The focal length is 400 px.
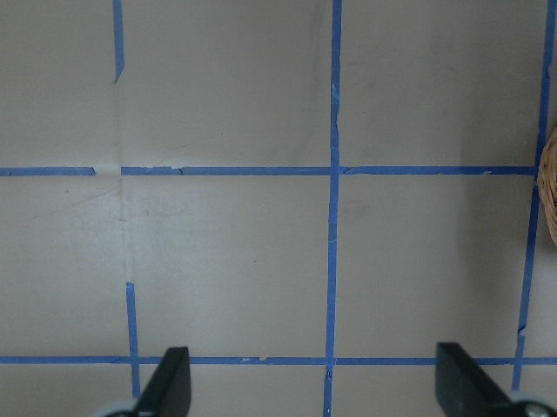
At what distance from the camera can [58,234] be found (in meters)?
0.48

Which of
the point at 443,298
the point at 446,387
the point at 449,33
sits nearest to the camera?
the point at 446,387

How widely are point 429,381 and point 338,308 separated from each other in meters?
0.15

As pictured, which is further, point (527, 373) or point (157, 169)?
point (527, 373)

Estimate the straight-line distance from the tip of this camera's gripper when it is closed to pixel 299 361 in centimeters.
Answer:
37.2

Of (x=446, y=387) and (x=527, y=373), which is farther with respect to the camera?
(x=527, y=373)

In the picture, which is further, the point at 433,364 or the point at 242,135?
the point at 433,364

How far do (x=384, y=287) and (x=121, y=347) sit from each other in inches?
13.17

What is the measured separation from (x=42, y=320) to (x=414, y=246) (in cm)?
46.6

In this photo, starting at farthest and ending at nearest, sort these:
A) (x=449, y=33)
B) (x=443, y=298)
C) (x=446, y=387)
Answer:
(x=443, y=298) → (x=449, y=33) → (x=446, y=387)

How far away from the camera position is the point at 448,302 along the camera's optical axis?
1.620 ft

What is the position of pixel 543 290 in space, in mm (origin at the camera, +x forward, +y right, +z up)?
(491, 321, -100)

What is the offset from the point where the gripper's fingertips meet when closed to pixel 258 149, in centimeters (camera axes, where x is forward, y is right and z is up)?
(30.6, -3.7, 12.5)

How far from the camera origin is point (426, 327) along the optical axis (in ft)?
1.64

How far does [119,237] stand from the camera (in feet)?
1.59

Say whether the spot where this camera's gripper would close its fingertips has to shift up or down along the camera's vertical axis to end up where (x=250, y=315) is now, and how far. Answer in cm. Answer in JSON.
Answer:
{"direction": "down", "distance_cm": 7.4}

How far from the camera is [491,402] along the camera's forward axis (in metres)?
0.11

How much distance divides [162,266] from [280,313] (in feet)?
0.51

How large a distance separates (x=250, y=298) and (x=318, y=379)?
0.14 meters

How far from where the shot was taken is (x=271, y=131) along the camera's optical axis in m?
0.46

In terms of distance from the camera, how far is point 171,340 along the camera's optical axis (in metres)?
0.50

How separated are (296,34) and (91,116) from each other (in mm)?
249

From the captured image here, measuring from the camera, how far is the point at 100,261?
1.605 feet

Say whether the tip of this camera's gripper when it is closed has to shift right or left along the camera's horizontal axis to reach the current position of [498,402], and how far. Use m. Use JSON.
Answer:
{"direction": "right", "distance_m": 0.048}

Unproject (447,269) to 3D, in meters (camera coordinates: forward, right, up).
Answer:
(0.487, 0.201, -0.074)

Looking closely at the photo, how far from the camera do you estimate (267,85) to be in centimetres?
45.5

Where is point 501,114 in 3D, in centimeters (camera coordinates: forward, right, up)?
(45.8, 25.1, 10.7)
